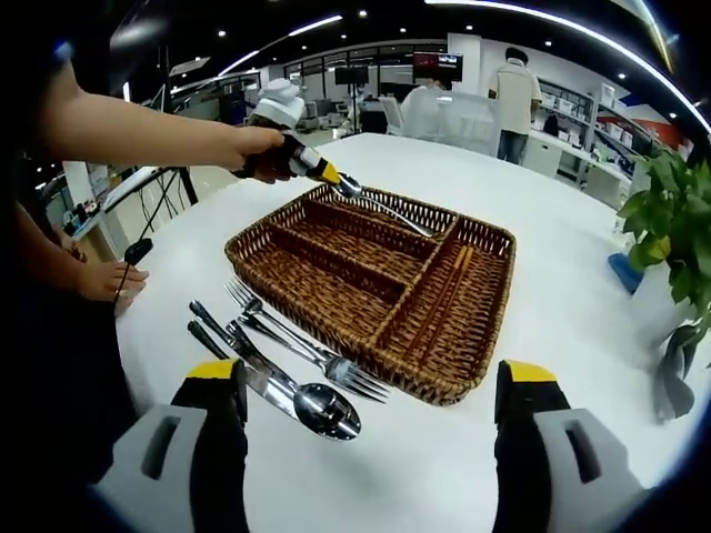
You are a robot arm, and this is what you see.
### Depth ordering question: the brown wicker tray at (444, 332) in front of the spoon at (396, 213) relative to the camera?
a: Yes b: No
a

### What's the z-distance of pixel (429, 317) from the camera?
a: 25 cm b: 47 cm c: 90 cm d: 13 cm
a

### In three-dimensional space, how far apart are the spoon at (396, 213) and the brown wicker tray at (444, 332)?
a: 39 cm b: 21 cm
b

